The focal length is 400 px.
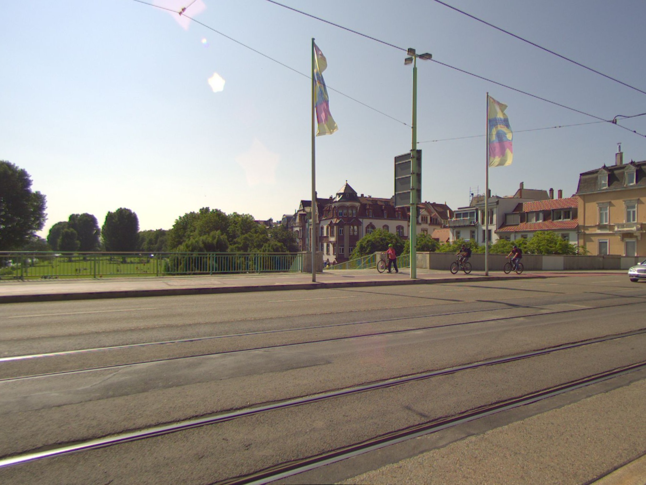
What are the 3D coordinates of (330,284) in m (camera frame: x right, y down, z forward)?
(0.32, 1.66, 16.32)

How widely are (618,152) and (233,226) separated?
63.6 metres

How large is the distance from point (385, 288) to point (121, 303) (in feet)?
27.9

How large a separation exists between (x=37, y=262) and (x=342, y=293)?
40.5 ft

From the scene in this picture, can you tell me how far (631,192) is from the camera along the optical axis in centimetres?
4196

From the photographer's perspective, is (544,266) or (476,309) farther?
(544,266)

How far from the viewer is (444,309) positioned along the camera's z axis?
9162 millimetres

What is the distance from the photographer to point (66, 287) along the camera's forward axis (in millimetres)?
12389

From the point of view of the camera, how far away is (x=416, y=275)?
62.9 ft

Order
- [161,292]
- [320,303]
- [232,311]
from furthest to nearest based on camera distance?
[161,292] → [320,303] → [232,311]

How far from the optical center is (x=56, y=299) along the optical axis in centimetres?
1123

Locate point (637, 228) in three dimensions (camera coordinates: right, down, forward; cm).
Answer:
(3306, -136, 4135)

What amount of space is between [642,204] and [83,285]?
164 ft

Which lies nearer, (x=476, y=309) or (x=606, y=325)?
(x=606, y=325)

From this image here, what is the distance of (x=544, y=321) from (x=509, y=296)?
12.5 ft

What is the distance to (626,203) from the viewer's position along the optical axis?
145 ft

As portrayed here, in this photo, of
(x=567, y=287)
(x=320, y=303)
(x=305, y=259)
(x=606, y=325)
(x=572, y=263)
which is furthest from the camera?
(x=572, y=263)

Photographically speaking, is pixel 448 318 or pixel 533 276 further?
pixel 533 276

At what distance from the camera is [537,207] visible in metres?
53.3

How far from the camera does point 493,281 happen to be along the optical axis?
1815 centimetres

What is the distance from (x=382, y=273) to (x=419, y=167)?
533cm

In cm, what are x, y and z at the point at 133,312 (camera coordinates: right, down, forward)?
(-417, 147, 880)

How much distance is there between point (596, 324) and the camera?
7.40 m
